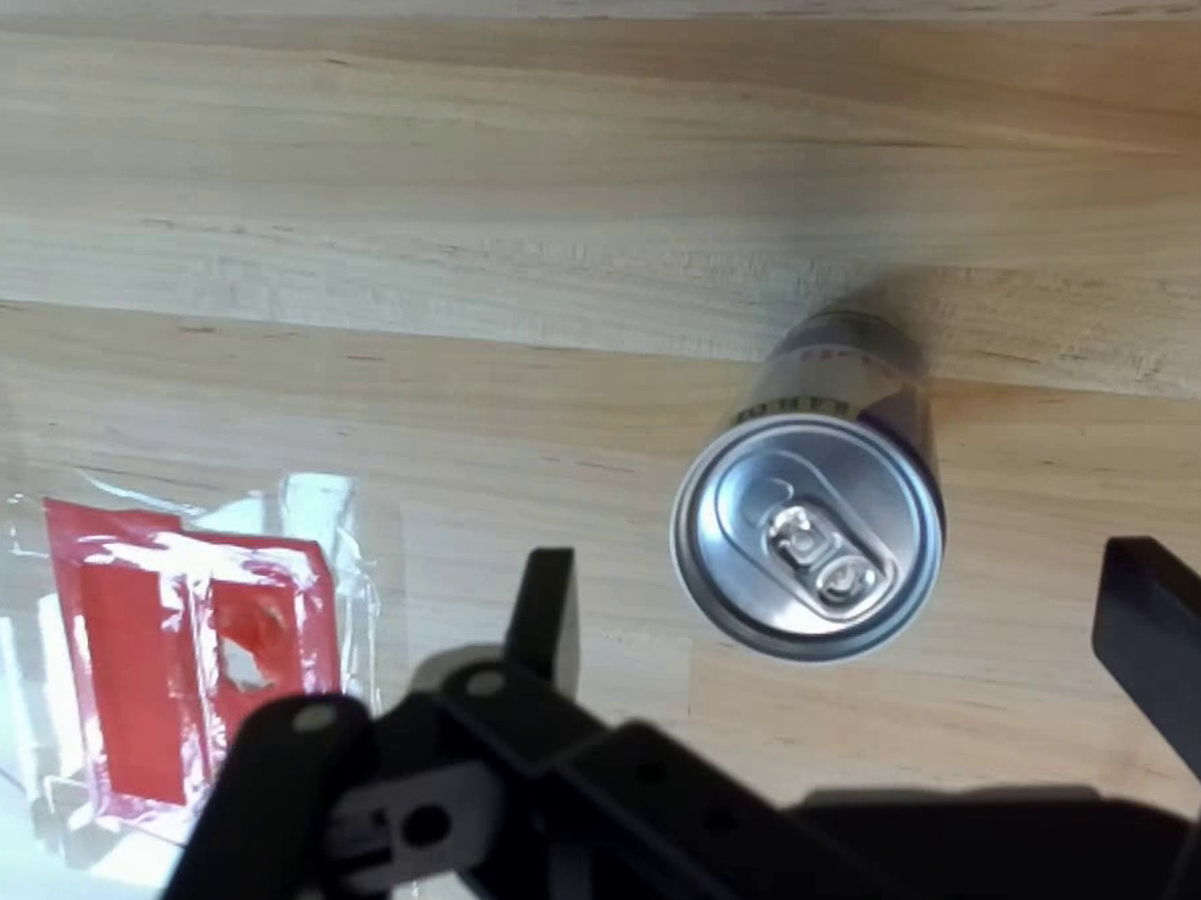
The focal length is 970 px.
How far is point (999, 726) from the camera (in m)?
0.328
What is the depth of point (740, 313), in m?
0.312
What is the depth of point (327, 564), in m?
0.377
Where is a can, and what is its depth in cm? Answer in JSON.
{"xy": [807, 536], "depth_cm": 18.5}
